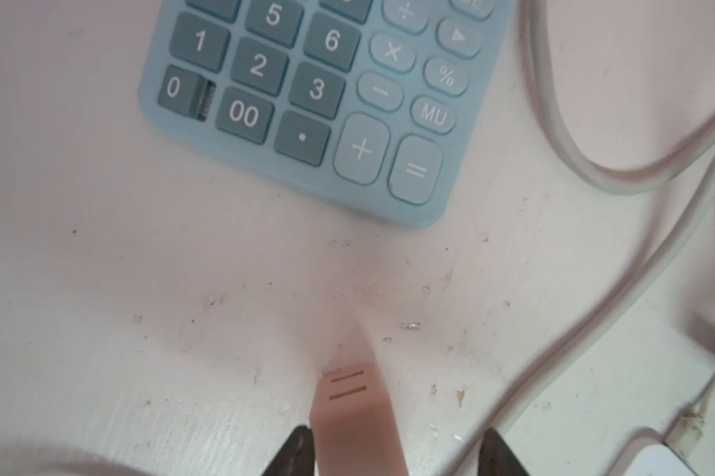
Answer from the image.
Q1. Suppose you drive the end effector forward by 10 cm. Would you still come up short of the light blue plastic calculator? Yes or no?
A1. no

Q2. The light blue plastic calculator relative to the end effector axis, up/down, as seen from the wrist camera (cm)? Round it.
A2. up 8 cm

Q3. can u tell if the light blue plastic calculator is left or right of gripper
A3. left

